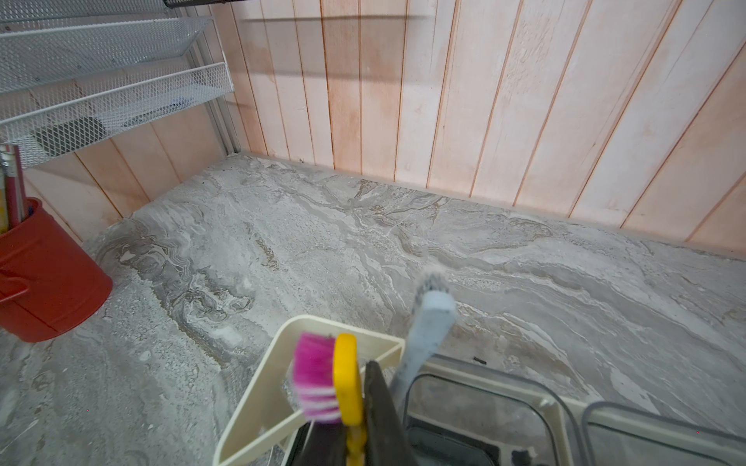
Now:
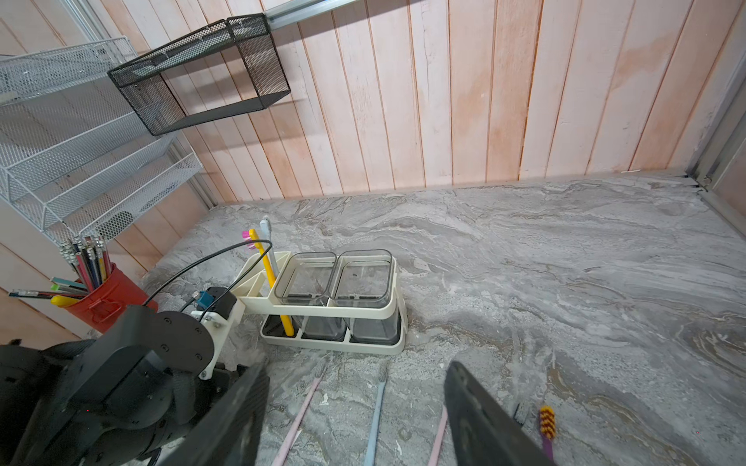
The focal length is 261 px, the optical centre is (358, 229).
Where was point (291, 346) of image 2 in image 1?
out of view
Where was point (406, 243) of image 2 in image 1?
[577, 323]
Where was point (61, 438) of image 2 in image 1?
out of view
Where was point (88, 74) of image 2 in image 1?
out of view
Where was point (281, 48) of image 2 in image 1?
out of view
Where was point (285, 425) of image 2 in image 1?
out of view
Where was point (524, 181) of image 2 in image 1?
out of view
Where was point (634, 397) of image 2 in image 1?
out of view
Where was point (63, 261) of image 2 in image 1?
out of view
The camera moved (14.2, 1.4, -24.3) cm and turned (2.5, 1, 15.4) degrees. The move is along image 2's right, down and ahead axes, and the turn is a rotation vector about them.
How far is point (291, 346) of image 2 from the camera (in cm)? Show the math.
Same point in image 1: out of view, so can't triangulate
Depth by eye ≈ 41.5 cm
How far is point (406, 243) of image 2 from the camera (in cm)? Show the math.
Same point in image 1: (577, 323)
Lens distortion: small
Without the rotation = (577, 323) rotated by (-2.5, -1, -15.4) degrees = (590, 273)
Parallax in x = 590 - 406 = 184 px
Pixels from centre = 590 - 358 = 232 px
Depth = (focal length · move right - pixels from centre · move ahead) / parallax = (261 · 14.2 - 232 · (-24.3)) / 184 = (3706.2 - (-5637.6)) / 184 = 9343.8 / 184 = 50.8 cm
